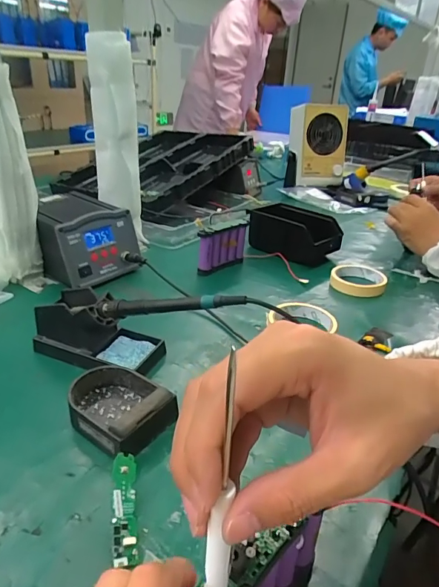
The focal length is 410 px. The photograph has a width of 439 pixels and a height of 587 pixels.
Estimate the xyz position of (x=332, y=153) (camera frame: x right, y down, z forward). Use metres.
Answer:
(0.337, -0.418, 1.233)

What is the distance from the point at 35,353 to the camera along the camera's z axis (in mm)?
516

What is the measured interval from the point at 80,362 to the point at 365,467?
39.1 cm

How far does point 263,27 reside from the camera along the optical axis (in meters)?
2.267

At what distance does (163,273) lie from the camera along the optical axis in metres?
0.634

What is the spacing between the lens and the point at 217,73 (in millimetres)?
2012

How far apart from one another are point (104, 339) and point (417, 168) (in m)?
1.452

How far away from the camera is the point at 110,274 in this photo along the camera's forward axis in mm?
674

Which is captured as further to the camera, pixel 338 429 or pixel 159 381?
pixel 159 381

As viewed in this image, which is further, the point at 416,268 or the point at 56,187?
the point at 56,187

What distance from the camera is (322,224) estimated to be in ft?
2.719

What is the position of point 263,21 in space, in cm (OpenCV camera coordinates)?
(24.1, -149.0, 226.4)

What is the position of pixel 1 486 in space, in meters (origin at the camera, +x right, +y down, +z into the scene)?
(-0.184, 0.163, 0.348)

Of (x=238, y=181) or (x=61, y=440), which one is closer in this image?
(x=61, y=440)

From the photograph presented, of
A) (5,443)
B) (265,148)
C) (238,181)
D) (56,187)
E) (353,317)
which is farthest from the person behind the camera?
(265,148)

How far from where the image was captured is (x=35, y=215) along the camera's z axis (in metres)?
0.636

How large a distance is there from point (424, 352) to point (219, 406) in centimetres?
15.4

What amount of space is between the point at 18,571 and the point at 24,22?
280.9 centimetres

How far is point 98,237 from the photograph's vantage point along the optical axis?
656mm

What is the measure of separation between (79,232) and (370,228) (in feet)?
2.248

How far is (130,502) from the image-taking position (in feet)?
1.069

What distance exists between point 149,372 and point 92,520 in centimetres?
18.8

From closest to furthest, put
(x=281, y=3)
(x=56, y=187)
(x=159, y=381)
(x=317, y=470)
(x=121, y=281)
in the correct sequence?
(x=317, y=470), (x=159, y=381), (x=121, y=281), (x=56, y=187), (x=281, y=3)
